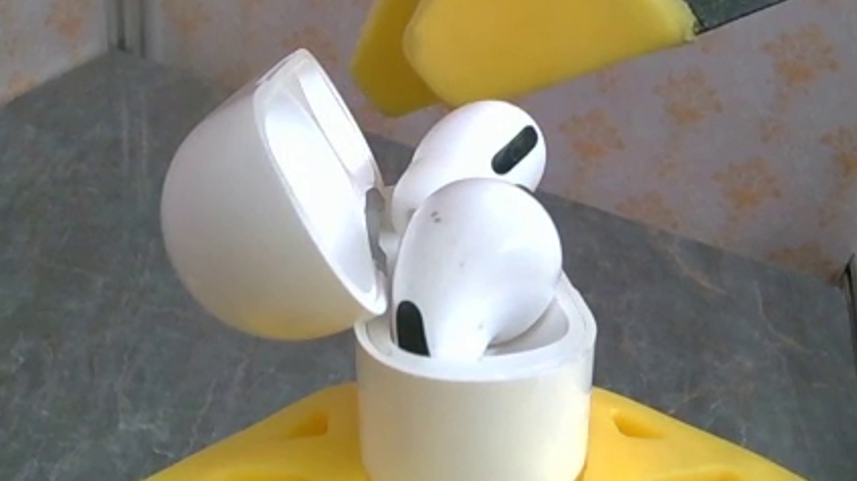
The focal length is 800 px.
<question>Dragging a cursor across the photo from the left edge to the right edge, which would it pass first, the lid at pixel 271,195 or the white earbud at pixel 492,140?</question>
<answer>the lid</answer>
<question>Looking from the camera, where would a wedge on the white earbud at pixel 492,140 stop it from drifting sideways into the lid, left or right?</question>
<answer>left</answer>
